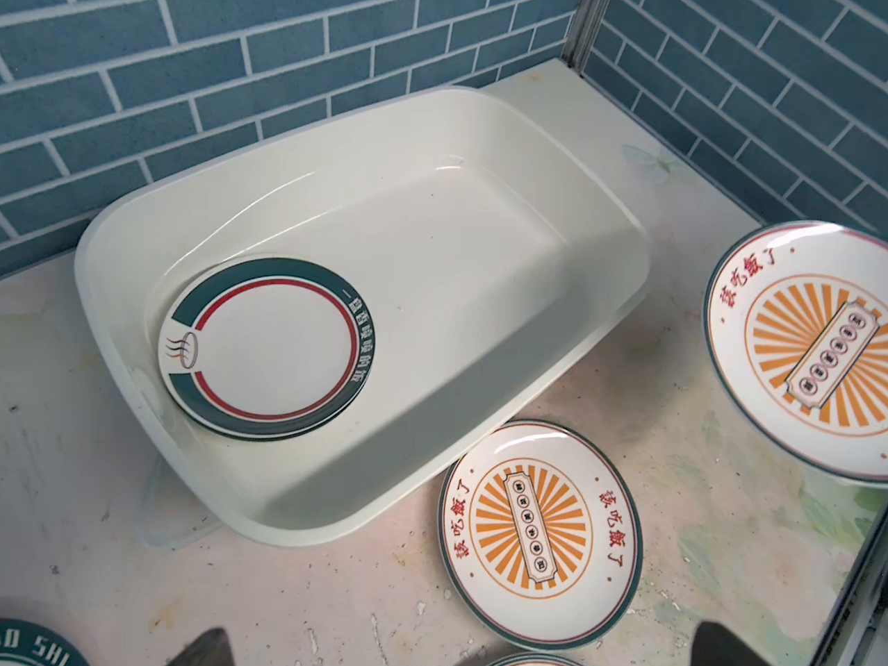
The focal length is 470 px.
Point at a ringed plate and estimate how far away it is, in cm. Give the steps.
Pixel: (540, 521)
Opposite edges: (466, 599), (618, 474)
Size in the image = √((618 - 466)² + (599 - 474)²) = 197 px
Real size ≈ 17.6 cm
Depth = focal length · real size / size in the image = 470 · 17.6 / 197 = 42.0 cm
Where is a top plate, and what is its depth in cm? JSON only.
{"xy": [864, 382], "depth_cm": 30.4}
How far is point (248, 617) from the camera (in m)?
0.344
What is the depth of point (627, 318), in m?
0.544
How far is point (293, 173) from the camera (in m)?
0.472
